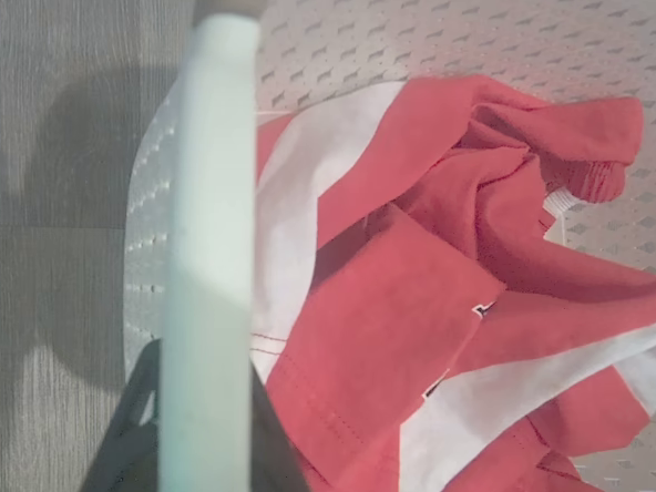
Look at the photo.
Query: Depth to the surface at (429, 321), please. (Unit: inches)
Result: 7.3 in
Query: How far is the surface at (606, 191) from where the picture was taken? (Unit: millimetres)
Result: 276 mm
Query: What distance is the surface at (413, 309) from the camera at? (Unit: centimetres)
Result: 18.8 cm
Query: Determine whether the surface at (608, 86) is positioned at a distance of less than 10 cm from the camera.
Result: no
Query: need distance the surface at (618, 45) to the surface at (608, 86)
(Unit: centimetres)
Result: 2.6 cm
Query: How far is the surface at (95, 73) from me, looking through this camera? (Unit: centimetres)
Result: 40.0 cm
